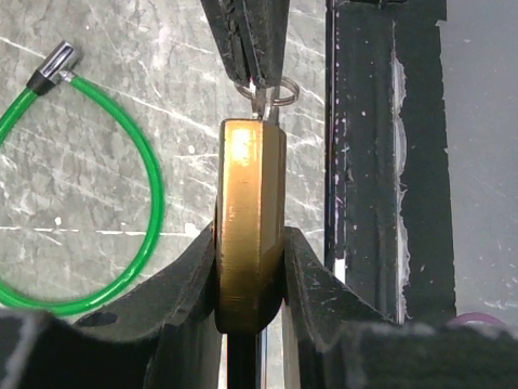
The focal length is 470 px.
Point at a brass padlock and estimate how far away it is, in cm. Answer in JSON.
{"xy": [253, 140], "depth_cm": 9.7}
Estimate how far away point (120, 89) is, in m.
0.473
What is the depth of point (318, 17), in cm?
50.6
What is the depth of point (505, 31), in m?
0.514
